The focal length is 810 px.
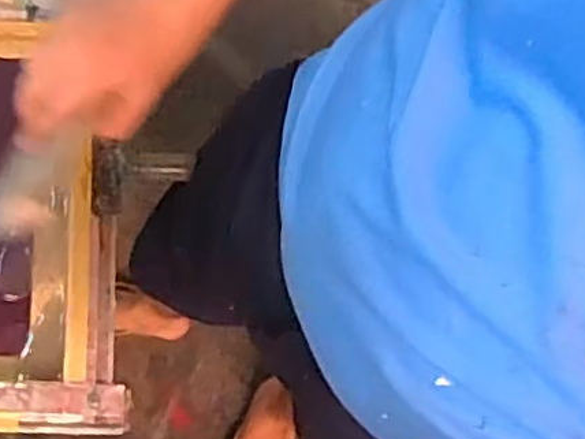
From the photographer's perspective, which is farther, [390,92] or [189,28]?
[189,28]

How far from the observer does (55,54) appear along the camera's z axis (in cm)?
51.3

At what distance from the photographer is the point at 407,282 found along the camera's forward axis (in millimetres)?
354

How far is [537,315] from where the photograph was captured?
316 millimetres

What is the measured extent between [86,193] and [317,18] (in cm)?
92.7

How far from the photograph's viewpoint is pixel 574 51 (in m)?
0.268

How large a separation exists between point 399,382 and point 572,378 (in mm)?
79

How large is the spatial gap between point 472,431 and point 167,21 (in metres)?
0.288

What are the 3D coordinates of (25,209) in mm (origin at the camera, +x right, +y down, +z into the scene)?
(-169, -6, 495)

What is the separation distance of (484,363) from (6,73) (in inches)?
20.56

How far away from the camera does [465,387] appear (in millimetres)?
347

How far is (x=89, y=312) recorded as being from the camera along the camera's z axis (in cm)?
64.9

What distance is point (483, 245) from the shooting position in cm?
32.4

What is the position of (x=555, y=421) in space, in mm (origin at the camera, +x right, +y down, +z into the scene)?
(93, 74, 329)

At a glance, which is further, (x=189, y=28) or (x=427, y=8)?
(x=189, y=28)

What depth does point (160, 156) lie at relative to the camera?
2.236 ft

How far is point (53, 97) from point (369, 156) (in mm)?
246

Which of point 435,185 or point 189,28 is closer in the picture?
point 435,185

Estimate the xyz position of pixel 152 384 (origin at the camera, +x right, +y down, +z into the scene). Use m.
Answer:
(-0.228, 0.269, 1.304)

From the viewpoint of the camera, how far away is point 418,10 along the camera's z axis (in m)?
0.383

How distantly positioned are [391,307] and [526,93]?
0.111 meters
